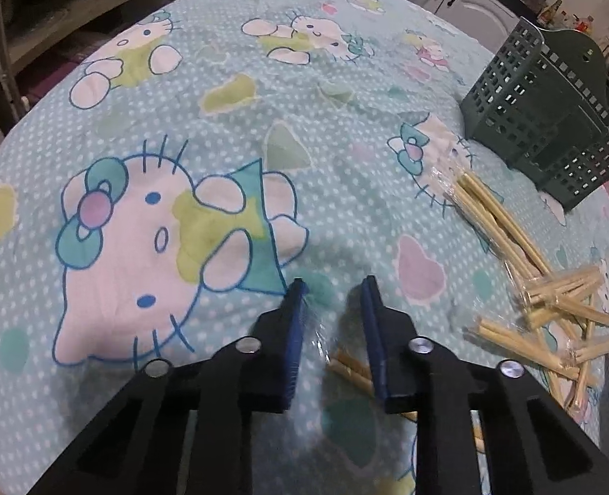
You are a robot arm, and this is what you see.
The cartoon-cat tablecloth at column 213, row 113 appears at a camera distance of 15 cm.
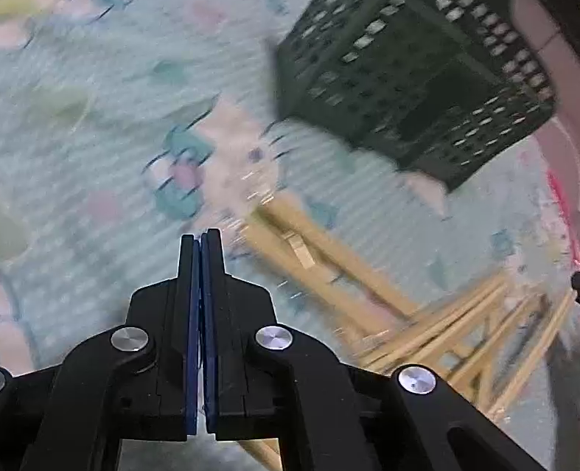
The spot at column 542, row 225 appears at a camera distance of 46 cm.
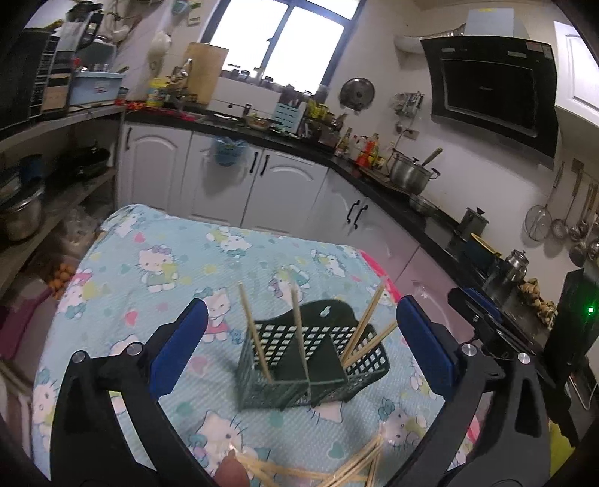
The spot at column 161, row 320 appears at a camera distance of 30 cm.
